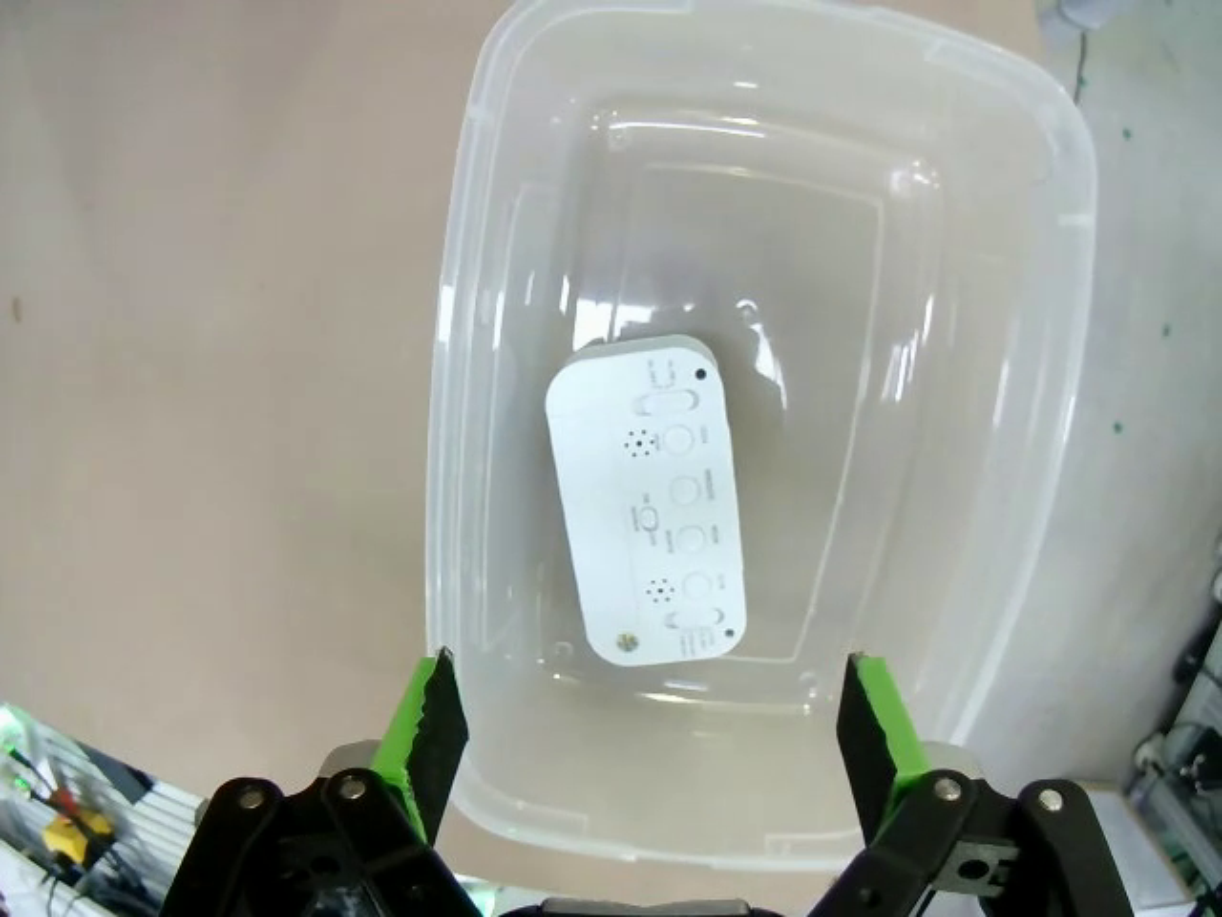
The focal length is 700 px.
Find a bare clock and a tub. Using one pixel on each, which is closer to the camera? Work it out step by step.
Bare clock: at (663, 505), depth ≈ 28.1 cm
Tub: at (480, 383), depth ≈ 23.2 cm
Compare the depths: 23.2 < 28.1
Answer: tub
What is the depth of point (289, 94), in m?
0.285
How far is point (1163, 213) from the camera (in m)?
0.901
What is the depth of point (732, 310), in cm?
30.2
